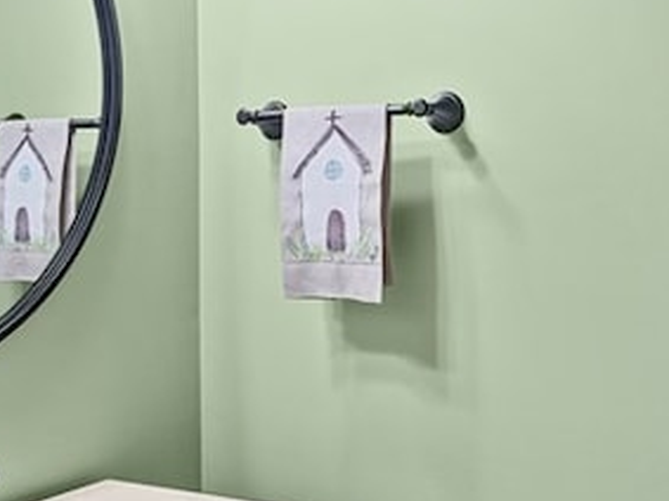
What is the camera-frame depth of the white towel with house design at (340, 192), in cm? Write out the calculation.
Opposite edges: (335, 108), (331, 301)
True size across the view ≈ 29.1 cm
Size in the image = √((335 − 331)² + (301 − 108)²) = 193 px
Focal length ≈ 1040 px
Depth = focal length × true size / size in the image = 1040 × 29.1 / 193 = 156.8 cm
